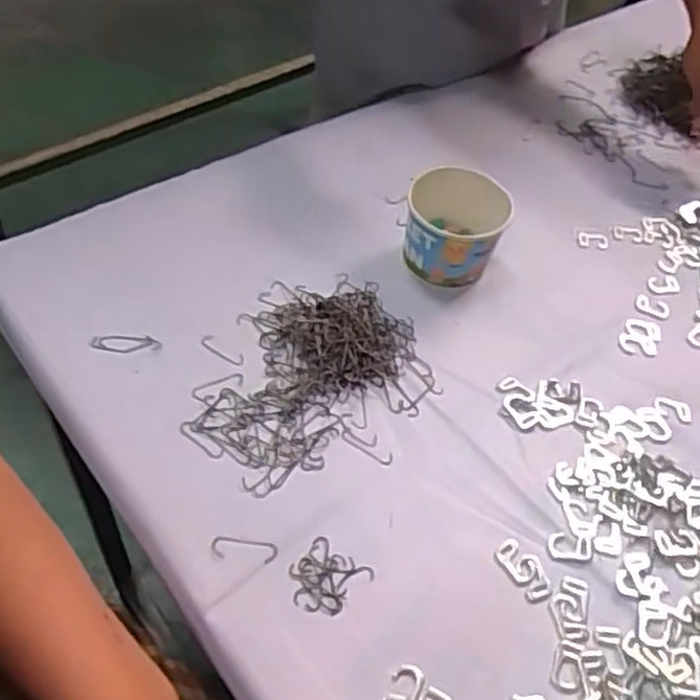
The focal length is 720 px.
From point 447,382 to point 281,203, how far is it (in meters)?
0.27

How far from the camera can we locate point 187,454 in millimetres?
540

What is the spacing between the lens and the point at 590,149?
2.771ft

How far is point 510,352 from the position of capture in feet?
2.07

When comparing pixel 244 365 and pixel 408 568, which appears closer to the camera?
pixel 408 568

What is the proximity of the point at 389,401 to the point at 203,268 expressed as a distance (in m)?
0.22

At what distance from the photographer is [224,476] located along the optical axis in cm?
53.1

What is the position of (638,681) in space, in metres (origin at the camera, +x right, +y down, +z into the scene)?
(0.185, 0.213, 0.466)

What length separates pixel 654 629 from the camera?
489mm

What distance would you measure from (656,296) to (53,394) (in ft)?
1.81

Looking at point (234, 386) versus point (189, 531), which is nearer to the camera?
point (189, 531)

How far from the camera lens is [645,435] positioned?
593 millimetres

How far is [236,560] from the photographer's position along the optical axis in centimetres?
49.2

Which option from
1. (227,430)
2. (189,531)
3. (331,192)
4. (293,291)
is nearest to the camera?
(189,531)

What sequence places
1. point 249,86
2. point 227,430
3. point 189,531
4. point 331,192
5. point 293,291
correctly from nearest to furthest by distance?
1. point 189,531
2. point 227,430
3. point 293,291
4. point 331,192
5. point 249,86

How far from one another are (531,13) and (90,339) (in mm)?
653

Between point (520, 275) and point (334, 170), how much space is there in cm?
23.1

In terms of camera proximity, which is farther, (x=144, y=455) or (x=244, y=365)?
(x=244, y=365)

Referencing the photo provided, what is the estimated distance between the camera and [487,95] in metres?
0.88

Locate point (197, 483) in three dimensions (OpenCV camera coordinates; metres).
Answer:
(-0.110, 0.097, 0.523)

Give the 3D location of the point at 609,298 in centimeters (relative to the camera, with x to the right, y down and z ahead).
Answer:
(24.6, -4.9, 68.8)

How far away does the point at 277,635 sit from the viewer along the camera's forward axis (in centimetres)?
46.4

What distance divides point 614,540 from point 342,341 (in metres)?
0.26
